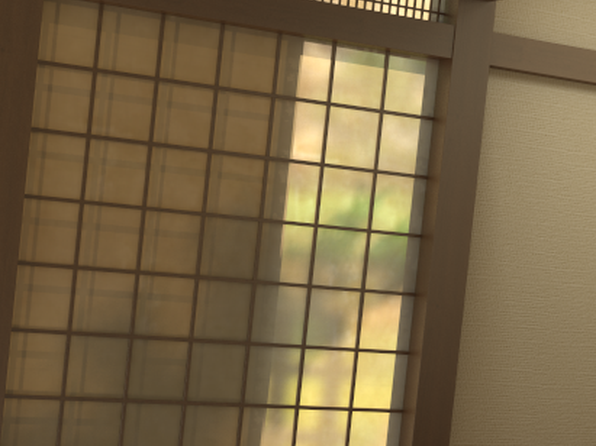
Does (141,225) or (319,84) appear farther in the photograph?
(319,84)

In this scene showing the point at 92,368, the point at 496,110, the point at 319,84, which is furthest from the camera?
the point at 496,110

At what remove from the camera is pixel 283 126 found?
5.21 m

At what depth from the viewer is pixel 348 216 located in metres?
5.38

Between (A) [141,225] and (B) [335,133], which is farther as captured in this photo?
(B) [335,133]

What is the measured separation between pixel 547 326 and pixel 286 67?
1723 mm

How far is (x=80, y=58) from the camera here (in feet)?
15.7

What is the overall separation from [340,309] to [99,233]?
1.12m

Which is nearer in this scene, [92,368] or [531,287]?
[92,368]

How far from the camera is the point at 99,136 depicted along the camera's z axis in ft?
15.8

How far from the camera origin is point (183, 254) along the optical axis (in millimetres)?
5018

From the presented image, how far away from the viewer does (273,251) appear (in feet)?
17.1

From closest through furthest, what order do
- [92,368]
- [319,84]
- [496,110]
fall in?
[92,368] < [319,84] < [496,110]

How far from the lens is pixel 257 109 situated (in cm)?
515

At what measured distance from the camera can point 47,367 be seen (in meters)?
4.76

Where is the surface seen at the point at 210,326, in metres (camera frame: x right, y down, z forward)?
(-0.35, 0.41, 5.09)

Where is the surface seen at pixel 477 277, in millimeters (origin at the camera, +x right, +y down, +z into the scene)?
(770, 236, 5689)

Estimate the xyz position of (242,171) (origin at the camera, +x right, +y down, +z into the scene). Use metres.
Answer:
(-0.22, -0.20, 5.13)

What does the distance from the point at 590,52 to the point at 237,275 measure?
193 centimetres

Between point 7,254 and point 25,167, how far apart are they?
12.7 inches

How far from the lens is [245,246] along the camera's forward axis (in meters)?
5.15

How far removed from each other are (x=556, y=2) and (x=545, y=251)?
110 centimetres

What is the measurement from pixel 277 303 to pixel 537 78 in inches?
62.0
